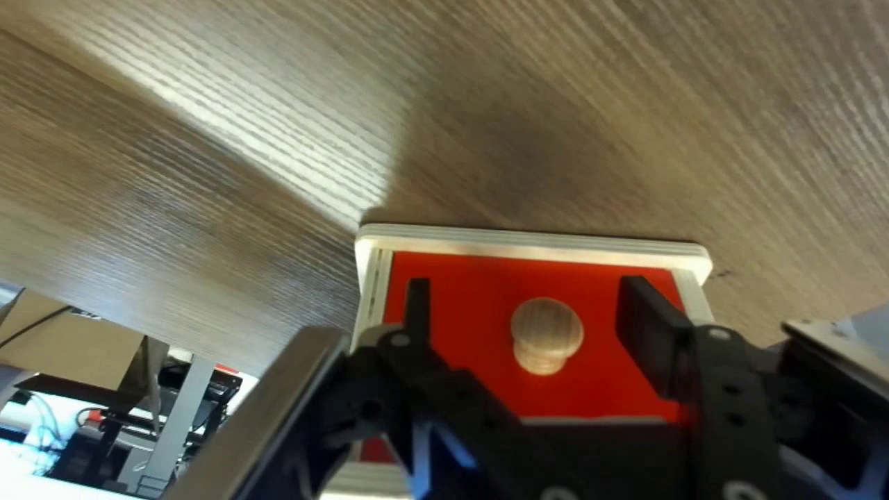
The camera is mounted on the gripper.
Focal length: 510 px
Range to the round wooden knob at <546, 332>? Roughly 175 millimeters.
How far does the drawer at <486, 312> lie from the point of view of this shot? It's about 200 millimeters away.
